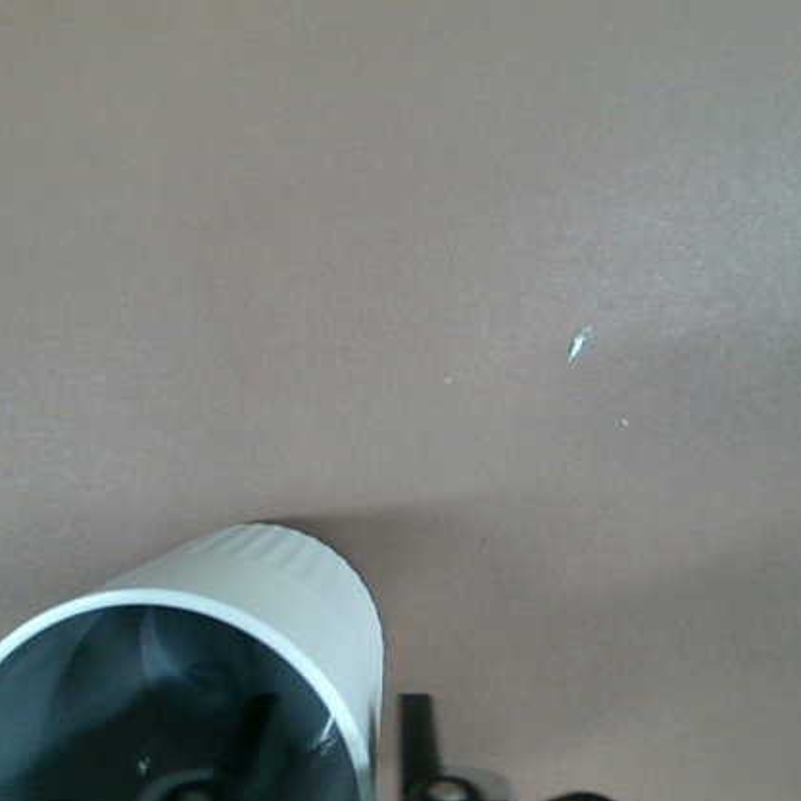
The sideways and vertical offset from the gripper's axis to the cup seen at [273, 598] is 1.2 centimetres to the left and 3.4 centimetres up.
